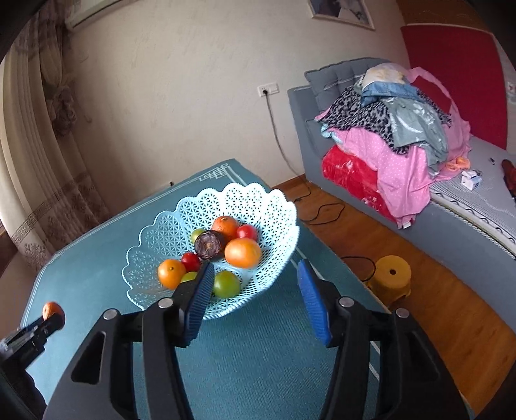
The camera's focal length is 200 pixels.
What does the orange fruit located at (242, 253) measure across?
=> 4.1 cm.
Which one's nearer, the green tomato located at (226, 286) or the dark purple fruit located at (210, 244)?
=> The green tomato.
